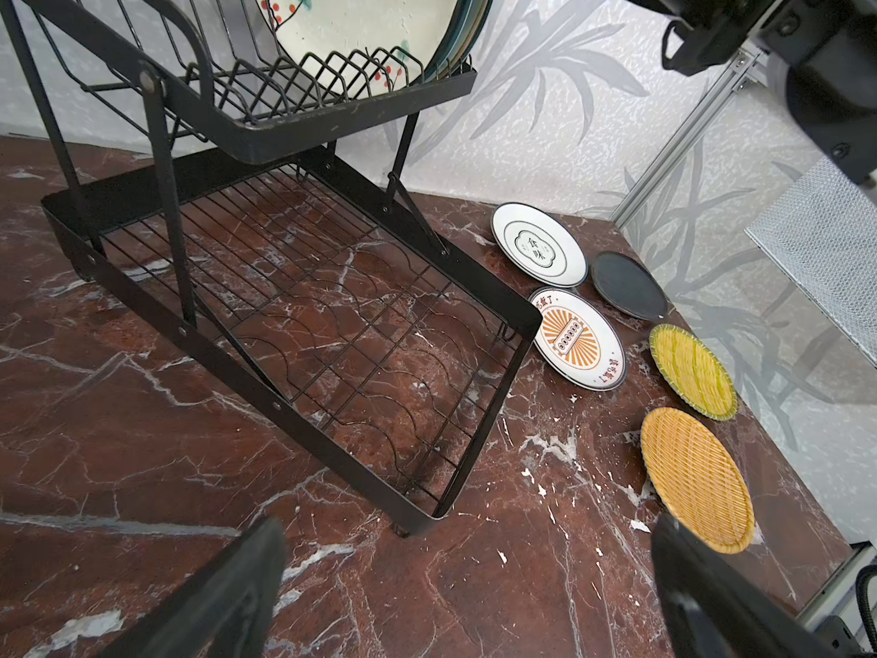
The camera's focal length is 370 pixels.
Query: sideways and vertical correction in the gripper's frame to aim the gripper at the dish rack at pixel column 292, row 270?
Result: left: 21.0 cm, down: 5.4 cm
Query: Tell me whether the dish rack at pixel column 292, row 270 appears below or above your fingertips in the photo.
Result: above
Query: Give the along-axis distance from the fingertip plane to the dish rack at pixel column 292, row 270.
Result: 36.1 cm
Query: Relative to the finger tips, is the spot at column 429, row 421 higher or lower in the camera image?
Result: higher
